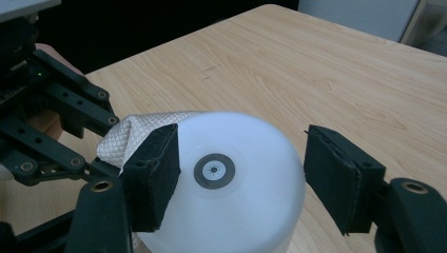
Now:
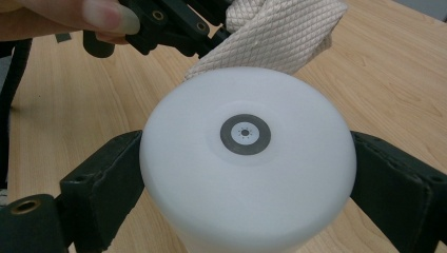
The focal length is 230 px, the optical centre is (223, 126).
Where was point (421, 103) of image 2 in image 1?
[386, 119]
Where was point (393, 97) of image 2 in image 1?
[361, 116]
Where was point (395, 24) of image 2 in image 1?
[353, 48]
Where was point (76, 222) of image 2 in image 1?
on the gripper
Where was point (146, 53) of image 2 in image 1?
moved
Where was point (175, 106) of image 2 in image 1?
hidden
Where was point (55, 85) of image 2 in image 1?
hidden
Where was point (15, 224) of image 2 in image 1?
on the gripper
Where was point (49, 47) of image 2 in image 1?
hidden
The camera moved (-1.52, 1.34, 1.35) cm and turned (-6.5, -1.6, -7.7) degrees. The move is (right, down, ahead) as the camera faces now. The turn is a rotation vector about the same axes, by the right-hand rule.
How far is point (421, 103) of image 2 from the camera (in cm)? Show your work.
Match in image 1: (386, 119)
Lens distortion: small
With the camera's turn undone = (386, 119) rotated by (6.5, 1.6, 7.7) degrees = (398, 115)
Shift in x = 398 - 421 = -23 px
Pixels from centre = 398 - 223 = 175 px
Depth = (focal length * move right - pixels from centre * move ahead) / shift = (230 * (-1.52) - 175 * 1.35) / (-23) = (-349.6 - 236.25) / (-23) = -585.85 / (-23) = 25.5 cm
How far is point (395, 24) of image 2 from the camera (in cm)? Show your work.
Match in image 1: (353, 48)
Lens distortion: small
With the camera's turn undone = (353, 48) rotated by (6.5, 1.6, 7.7) degrees = (379, 36)
Shift in x = 379 - 395 = -16 px
Pixels from centre = 379 - 223 = 156 px
Depth = (focal length * move right - pixels from centre * move ahead) / shift = (230 * (-1.52) - 156 * 1.35) / (-16) = (-349.6 - 210.6) / (-16) = -560.2 / (-16) = 35.0 cm
